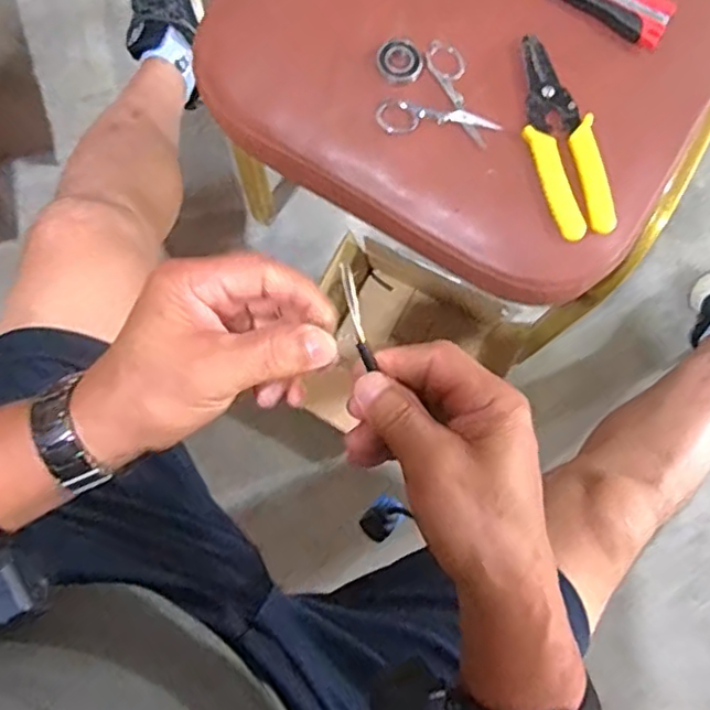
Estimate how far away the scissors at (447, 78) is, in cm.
50.8
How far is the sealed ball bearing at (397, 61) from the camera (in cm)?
51.3
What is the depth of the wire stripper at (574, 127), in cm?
50.8
